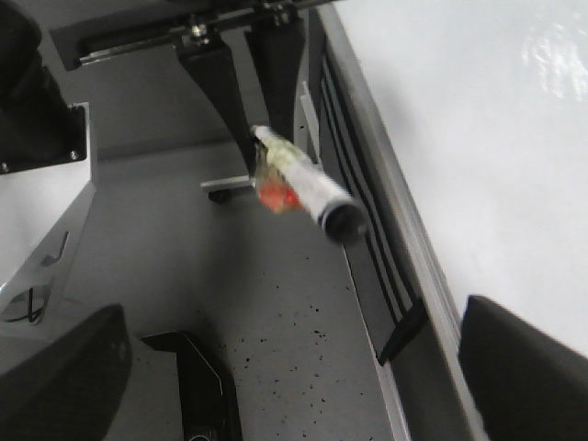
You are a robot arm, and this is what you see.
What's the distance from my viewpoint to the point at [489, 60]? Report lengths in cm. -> From where the picture was taken, the point at [489, 60] is about 30.4 cm away.
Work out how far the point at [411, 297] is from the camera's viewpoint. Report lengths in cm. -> The distance from the camera to the point at [411, 297] comes out to 45.1 cm.
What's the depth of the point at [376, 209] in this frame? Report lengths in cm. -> In this image, the depth of the point at [376, 209] is roughly 50.9 cm.
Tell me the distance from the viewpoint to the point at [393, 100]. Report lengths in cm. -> From the viewpoint of this photo, the point at [393, 100] is 36.7 cm away.
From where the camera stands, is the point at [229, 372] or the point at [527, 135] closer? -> In the depth comparison of the point at [229, 372] and the point at [527, 135], the closer one is the point at [527, 135].
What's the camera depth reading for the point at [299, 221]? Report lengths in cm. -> From the viewpoint of this photo, the point at [299, 221] is 127.2 cm away.
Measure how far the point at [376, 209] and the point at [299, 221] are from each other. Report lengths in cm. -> From the point at [376, 209] to the point at [299, 221] it is 76.8 cm.
